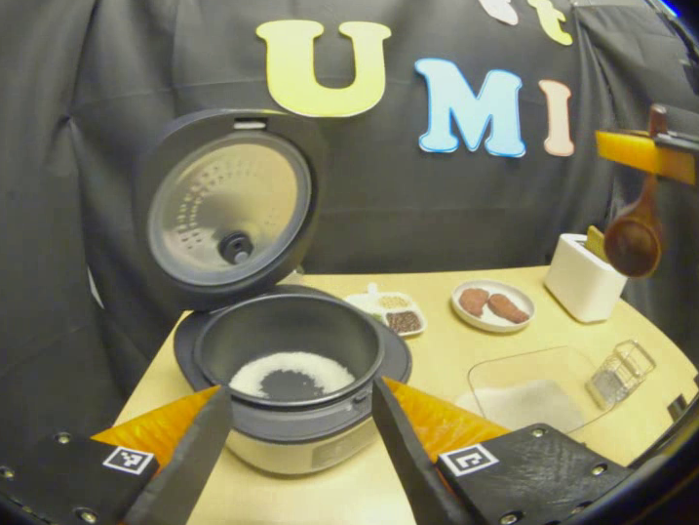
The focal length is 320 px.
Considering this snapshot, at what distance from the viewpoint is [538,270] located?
0.88 metres

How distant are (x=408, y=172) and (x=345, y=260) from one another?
1.037 feet

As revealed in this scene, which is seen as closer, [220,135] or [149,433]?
[149,433]

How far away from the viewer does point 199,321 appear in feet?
1.23

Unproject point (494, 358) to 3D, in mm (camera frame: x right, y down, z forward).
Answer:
(287, 213, 536)

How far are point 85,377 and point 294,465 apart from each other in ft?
2.36

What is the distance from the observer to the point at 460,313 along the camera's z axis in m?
0.65

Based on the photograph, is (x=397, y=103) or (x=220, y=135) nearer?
(x=220, y=135)

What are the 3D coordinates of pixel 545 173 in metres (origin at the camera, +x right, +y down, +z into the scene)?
(0.654, -0.308, 0.836)

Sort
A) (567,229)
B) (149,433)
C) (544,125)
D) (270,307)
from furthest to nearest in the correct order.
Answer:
(567,229), (544,125), (270,307), (149,433)

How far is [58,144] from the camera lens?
0.46 m

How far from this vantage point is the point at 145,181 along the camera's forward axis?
230mm

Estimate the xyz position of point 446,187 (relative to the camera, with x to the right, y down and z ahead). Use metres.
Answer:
(0.273, -0.226, 0.808)

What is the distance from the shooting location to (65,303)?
1.738 ft

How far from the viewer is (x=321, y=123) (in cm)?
69.2

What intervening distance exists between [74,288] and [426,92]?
1094 millimetres

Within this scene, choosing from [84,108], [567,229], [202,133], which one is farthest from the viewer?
[567,229]

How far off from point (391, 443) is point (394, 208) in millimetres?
750

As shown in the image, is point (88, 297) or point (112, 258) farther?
point (112, 258)

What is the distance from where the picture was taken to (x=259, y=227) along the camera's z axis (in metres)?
0.40

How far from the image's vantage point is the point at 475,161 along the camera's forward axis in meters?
0.79

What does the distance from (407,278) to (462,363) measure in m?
0.35

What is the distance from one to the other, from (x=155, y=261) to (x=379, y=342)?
10.84 inches
